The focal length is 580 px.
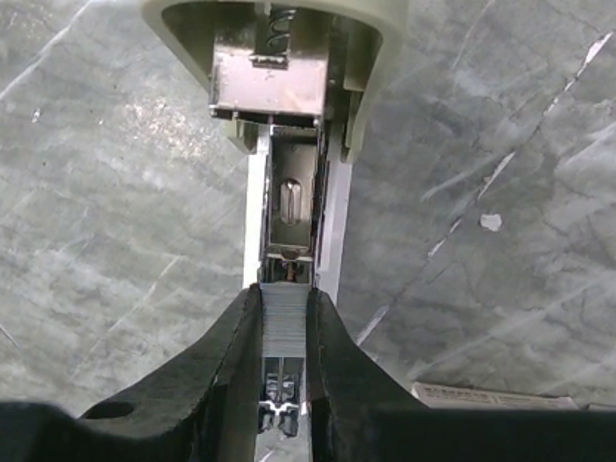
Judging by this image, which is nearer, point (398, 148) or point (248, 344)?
point (248, 344)

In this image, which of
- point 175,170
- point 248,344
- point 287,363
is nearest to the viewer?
point 248,344

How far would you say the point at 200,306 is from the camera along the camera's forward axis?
0.195 m

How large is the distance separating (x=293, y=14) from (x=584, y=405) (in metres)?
0.171

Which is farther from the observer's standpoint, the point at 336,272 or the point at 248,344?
the point at 336,272

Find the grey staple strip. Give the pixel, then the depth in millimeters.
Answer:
(285,319), 150 millimeters

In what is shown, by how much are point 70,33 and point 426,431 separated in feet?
0.551

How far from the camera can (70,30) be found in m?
0.166

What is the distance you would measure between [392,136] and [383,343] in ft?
0.229

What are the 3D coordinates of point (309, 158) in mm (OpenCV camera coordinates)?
(0, -17, 136)

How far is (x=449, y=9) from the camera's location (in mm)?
159

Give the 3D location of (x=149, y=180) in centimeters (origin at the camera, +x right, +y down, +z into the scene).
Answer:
(-4.9, -1.6, 18.1)

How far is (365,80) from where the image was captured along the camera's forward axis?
112 millimetres

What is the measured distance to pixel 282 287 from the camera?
147mm

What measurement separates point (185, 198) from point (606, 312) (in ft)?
0.459

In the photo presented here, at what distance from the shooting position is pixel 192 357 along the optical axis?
9.7 centimetres

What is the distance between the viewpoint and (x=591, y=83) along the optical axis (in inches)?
6.46

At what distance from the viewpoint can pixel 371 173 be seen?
0.176 metres
